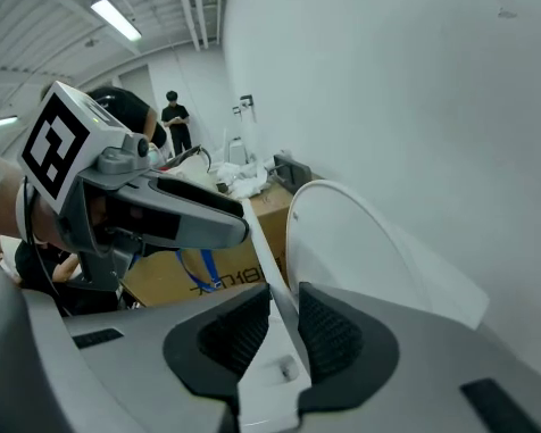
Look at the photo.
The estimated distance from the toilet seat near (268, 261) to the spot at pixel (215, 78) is 403.8 cm.
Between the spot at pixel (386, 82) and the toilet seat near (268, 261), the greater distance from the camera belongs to the spot at pixel (386, 82).
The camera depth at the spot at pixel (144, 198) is 10.3 cm.
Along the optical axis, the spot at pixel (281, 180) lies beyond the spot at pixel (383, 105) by 40.5 cm.
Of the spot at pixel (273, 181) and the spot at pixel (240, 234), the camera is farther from the spot at pixel (273, 181).
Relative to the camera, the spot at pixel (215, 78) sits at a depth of 280.7 cm.
